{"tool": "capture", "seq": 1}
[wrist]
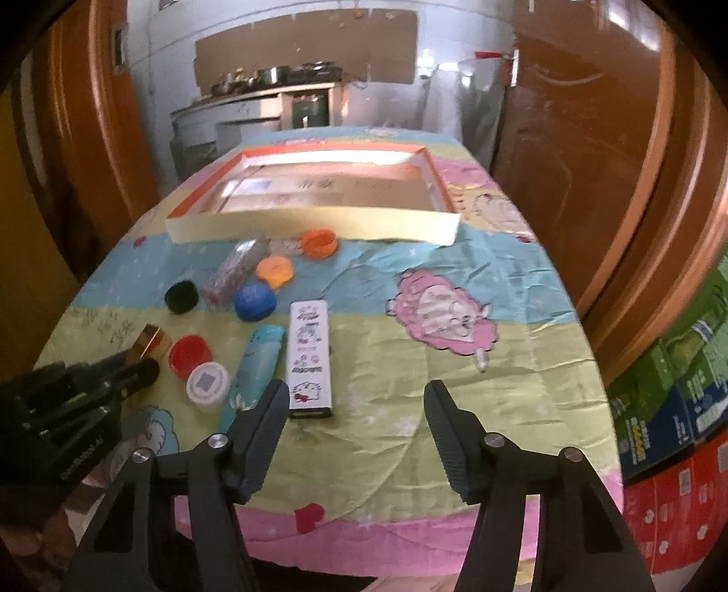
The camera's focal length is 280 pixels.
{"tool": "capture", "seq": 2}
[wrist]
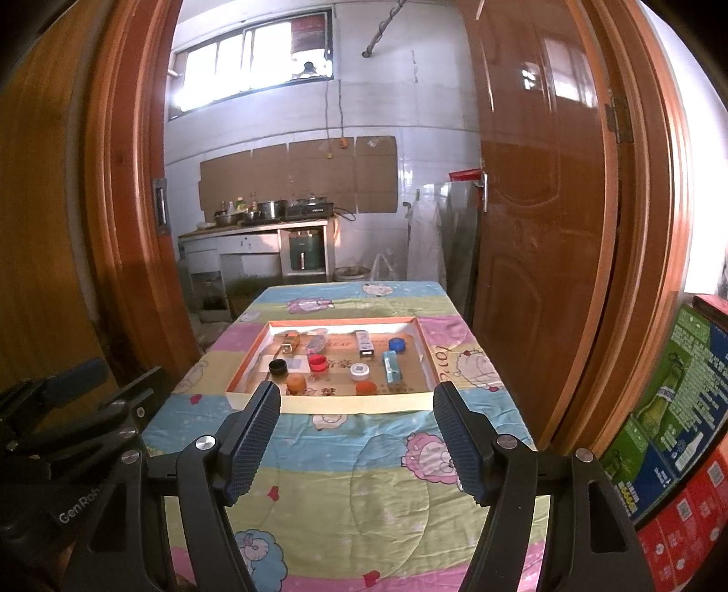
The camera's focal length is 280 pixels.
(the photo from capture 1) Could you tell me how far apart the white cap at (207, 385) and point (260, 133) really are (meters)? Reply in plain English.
Measured in 3D, the distance from the white cap at (207, 385) to point (260, 133) is 2.136 meters.
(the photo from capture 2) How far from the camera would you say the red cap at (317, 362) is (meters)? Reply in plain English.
The camera is separated from the red cap at (317, 362) by 0.446 meters.
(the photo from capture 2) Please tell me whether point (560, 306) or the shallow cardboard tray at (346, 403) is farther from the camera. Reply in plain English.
Out of point (560, 306) and the shallow cardboard tray at (346, 403), the one further from the camera is point (560, 306).
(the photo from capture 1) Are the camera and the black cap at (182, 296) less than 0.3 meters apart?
yes
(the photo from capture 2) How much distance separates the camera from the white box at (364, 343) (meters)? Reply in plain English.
The estimated depth of the white box at (364, 343) from the camera is 0.495 meters.
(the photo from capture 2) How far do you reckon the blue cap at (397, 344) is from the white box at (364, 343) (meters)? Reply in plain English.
The direct distance between the blue cap at (397, 344) and the white box at (364, 343) works out to 0.059 meters.
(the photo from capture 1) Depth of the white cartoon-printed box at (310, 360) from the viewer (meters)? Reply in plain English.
The white cartoon-printed box at (310, 360) appears at a camera distance of 0.156 meters.
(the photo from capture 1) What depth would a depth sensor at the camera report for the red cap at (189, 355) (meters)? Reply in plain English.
The distance from the camera to the red cap at (189, 355) is 0.158 meters.
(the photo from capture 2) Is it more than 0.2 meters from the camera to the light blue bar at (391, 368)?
yes
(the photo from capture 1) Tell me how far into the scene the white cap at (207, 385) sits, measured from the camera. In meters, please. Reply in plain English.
By my estimate, the white cap at (207, 385) is 0.141 meters from the camera.
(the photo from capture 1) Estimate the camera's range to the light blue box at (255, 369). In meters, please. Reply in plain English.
The camera depth at the light blue box at (255, 369) is 0.152 meters.
